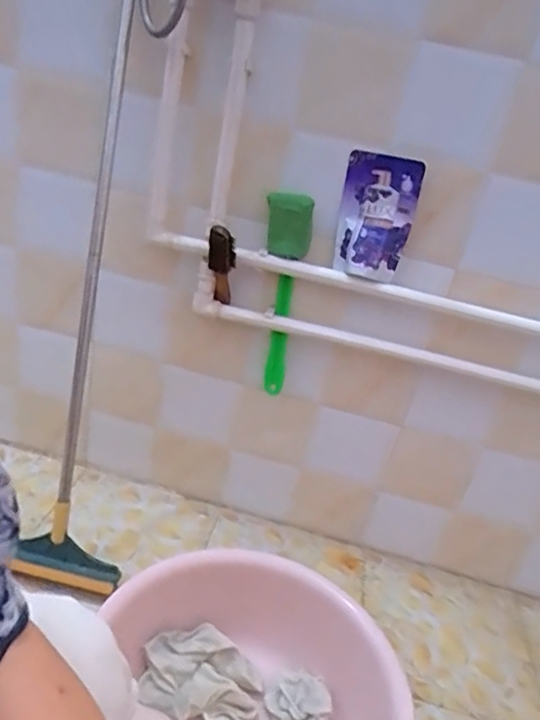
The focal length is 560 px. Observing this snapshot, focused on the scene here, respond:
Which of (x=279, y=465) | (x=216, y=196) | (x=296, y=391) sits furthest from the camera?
(x=279, y=465)

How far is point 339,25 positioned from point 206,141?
1.165ft

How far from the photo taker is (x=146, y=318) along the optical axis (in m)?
1.000

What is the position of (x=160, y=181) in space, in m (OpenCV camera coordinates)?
(-0.168, -0.272, 0.859)

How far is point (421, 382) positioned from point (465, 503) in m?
0.265

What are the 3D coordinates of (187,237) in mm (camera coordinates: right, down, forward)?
(-131, -193, 891)

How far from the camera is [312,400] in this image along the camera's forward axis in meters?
1.002

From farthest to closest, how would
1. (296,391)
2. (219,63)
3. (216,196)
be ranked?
(296,391) > (216,196) > (219,63)

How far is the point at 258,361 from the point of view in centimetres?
96.5

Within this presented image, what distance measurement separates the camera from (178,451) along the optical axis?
3.692 ft

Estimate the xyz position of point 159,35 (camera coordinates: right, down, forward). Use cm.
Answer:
(-15.0, -44.0, 76.5)

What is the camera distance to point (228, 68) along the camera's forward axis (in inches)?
31.09

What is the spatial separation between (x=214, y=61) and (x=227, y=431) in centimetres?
62.2

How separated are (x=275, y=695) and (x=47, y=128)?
0.898 meters

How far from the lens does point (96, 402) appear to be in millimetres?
1121

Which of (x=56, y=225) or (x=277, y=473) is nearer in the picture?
(x=56, y=225)

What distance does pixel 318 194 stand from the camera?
867 millimetres

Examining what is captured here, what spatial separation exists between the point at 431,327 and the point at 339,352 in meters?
0.152

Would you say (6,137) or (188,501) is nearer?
(6,137)

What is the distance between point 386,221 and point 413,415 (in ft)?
1.117

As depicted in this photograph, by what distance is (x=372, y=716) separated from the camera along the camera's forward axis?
2.426 feet

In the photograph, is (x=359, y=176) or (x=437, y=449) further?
(x=437, y=449)

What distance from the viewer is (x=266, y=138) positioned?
0.834m
